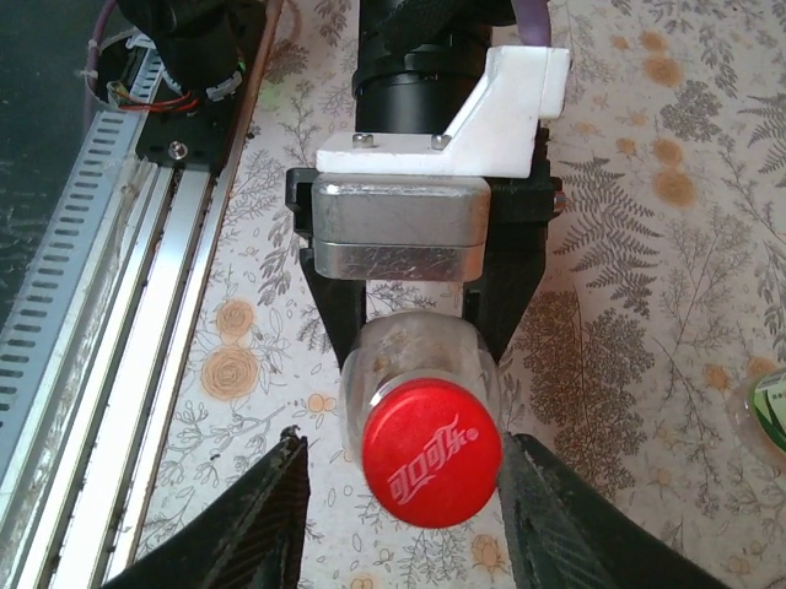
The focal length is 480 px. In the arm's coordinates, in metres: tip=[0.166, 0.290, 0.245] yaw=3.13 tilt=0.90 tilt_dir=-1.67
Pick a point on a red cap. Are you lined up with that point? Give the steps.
Red cap: pixel (431, 453)
Spot straight below the gripper: (404, 458)
Offset right in the image ≈ 0.005 m
Offset up in the image ≈ 0.001 m
Image right, in the arm's axes = (cos(yaw), sin(yaw)) = (cos(3.13), sin(3.13)) = (-1.000, 0.012)
Image up, in the arm's axes = (-sin(yaw), cos(yaw)) = (-0.012, -1.000)
Move = offset right × image right + offset up × image up = 0.005 × (-1.000, 0.012) + 0.001 × (-0.012, -1.000) = (-0.005, -0.001) m
New position = tip + move = (0.166, 0.290) + (-0.005, -0.001) = (0.161, 0.289) m
Distance to move = √((-0.005)² + (-0.001)²) = 0.005 m
Lined up (within 0.02 m)? 0.005 < 0.02, so yes
